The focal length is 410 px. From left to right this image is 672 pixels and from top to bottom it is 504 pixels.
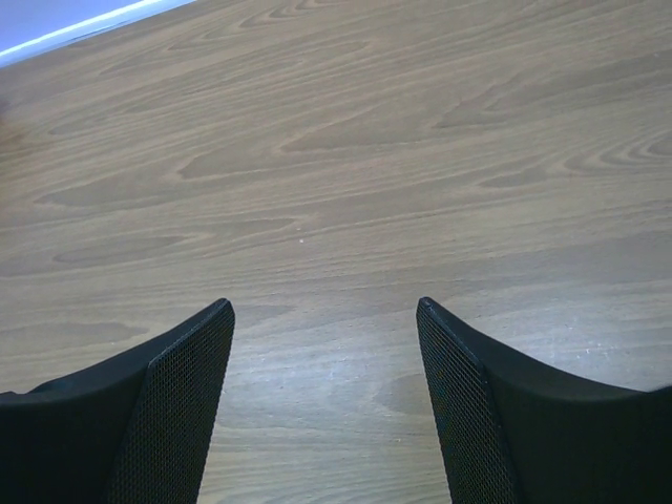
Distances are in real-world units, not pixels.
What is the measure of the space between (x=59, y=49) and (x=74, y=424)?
649mm

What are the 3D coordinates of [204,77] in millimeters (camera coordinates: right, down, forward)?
(-141, -186, 429)

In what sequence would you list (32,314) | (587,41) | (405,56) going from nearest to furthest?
(587,41) < (405,56) < (32,314)

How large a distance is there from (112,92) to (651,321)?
0.548 m

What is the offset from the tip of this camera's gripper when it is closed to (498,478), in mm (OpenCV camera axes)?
(36, 22, -73)

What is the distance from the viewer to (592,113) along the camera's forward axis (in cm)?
29.0

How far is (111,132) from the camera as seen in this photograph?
0.446 meters

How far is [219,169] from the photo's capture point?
38.0 cm

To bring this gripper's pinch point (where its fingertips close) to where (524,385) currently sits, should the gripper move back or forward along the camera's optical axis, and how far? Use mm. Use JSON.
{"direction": "back", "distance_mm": 77}

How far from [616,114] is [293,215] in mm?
247

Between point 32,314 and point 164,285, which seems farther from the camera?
point 32,314

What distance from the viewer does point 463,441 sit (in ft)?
0.322

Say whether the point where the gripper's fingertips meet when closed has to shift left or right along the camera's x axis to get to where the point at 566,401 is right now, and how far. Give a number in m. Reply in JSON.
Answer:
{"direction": "right", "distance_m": 0.037}

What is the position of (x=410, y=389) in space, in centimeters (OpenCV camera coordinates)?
(4.6, 8.7, 26.7)

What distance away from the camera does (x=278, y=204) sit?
347 mm

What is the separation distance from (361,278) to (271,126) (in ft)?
0.570

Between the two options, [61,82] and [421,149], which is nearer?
[421,149]

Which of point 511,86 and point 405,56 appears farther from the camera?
point 405,56

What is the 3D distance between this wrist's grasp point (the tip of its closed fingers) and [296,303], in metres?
0.165

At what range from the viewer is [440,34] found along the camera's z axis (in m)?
0.354

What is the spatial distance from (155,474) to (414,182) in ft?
0.875

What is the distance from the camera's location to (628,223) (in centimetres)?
25.9

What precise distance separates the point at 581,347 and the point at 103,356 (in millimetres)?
364

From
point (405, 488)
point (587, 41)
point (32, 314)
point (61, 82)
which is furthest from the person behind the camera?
point (61, 82)

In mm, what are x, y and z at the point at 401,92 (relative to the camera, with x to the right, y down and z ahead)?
(53, -136, 346)

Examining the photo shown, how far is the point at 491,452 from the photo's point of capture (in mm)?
79

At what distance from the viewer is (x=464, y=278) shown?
27.9 centimetres
